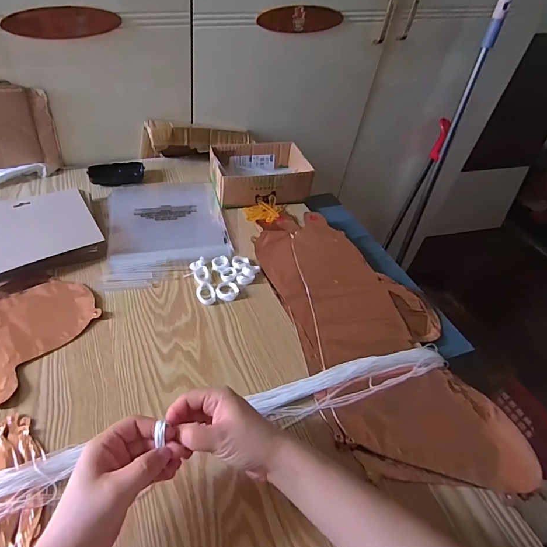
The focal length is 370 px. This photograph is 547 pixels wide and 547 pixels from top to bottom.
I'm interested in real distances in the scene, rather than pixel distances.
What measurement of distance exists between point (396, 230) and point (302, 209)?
2.419ft

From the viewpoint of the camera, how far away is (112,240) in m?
0.61

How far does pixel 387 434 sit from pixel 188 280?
0.33 metres

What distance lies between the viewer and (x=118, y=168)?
73.2 centimetres

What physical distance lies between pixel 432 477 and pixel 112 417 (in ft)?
1.16

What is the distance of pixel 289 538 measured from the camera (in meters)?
0.38

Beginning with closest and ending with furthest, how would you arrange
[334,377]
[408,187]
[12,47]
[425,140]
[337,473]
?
[337,473] < [334,377] < [12,47] < [425,140] < [408,187]

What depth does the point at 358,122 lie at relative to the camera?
100.5cm

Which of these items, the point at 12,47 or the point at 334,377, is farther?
the point at 12,47

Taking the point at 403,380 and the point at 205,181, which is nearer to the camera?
the point at 403,380

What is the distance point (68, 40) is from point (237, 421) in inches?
26.82

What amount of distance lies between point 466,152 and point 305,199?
893mm

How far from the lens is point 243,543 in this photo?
37.2cm

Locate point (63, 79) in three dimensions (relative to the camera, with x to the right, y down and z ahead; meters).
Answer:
(-0.397, -0.369, 0.621)

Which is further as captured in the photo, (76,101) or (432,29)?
(432,29)

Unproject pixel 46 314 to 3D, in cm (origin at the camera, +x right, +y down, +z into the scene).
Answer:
(-31.8, 5.6, 48.9)

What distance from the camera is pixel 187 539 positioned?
0.36m

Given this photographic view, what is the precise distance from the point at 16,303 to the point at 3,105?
40.9 centimetres

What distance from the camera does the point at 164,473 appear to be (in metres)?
0.33

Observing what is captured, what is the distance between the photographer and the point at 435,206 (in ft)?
5.00

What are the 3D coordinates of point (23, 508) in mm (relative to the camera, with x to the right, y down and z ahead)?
(-237, 219, 345)

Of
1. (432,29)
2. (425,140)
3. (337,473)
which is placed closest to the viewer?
(337,473)

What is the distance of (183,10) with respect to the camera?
641 mm
